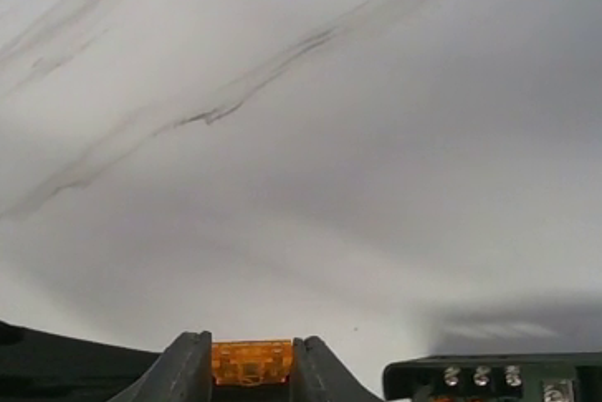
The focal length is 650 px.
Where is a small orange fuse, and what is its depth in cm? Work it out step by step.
Pixel: (252, 363)
Edge pixels: (252, 342), (253, 386)
Apparent size = √((253 - 252)² + (386 - 342)²) = 44 px
Actual size ≈ 1.1 cm
Distance from the camera = focal length × actual size / apparent size = 650 × 1.1 / 44 = 16.3 cm
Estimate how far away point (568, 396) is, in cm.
22.1
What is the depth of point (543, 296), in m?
0.250
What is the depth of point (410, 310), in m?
0.289
